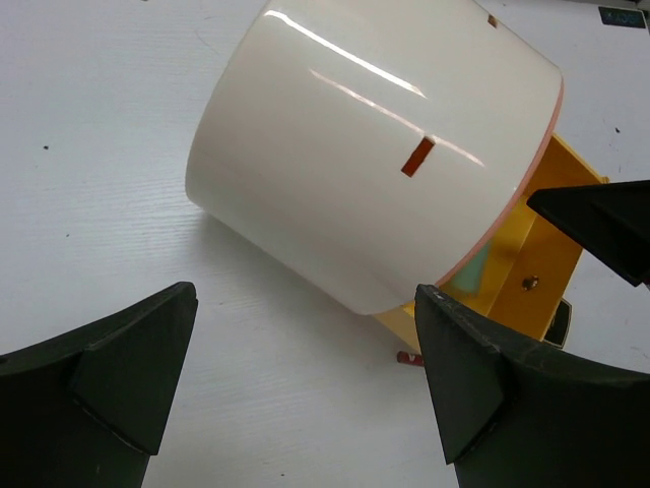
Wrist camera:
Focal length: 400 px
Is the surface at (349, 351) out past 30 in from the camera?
No.
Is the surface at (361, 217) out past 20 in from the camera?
No.
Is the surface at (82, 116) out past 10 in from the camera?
Yes.
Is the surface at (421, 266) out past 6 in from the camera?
Yes.
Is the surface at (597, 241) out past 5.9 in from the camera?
Yes.
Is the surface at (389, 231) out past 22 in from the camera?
No.
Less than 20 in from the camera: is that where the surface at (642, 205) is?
Yes.
